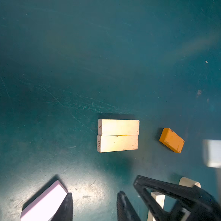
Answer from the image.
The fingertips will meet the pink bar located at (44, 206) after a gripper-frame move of 7 cm to the left, 8 cm down and 4 cm forward.
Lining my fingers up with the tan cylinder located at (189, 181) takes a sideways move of 22 cm to the right.
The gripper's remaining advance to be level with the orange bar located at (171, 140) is 15 cm.
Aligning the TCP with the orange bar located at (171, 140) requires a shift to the right.
